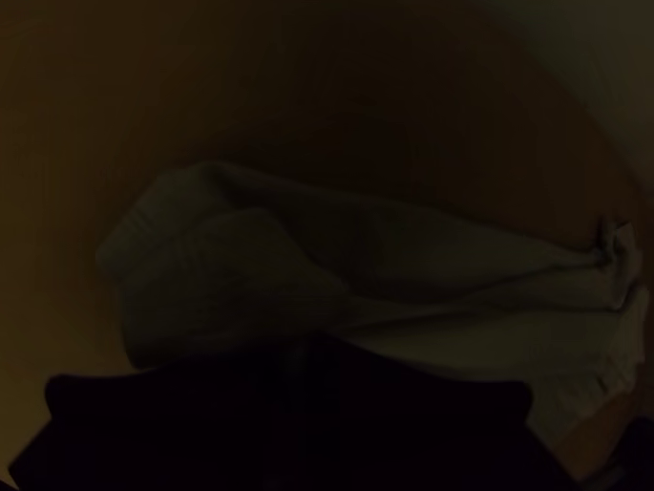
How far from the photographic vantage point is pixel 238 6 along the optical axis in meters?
0.149

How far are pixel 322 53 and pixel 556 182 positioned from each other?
0.248m

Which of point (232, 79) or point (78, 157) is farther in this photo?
point (232, 79)

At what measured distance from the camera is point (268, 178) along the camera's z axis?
0.135 m

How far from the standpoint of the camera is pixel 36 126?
98 mm

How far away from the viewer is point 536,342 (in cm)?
16.9

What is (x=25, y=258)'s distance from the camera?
3.60 inches

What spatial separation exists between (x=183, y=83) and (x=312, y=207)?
0.281 feet

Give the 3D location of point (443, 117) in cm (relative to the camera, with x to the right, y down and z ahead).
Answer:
(7.8, -8.3, 19.6)

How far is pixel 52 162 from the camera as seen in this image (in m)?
0.101

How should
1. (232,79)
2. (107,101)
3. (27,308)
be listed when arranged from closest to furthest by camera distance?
1. (27,308)
2. (107,101)
3. (232,79)

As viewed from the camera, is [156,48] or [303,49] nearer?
[156,48]

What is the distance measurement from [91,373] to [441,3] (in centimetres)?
37.6

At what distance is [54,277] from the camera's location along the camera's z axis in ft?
0.319

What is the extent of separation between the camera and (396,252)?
0.143 meters

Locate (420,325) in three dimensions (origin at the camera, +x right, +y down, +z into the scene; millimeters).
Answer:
(44, 37, 146)

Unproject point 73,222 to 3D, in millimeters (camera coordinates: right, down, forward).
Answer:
(-100, -10, 104)

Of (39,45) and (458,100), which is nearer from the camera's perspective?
(39,45)

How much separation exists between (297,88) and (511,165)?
174mm

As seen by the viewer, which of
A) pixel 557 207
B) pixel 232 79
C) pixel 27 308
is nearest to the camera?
pixel 27 308

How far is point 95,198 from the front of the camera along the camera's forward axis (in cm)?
10.9

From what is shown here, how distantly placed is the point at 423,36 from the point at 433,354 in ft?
0.726

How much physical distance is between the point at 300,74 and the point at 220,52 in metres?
0.044
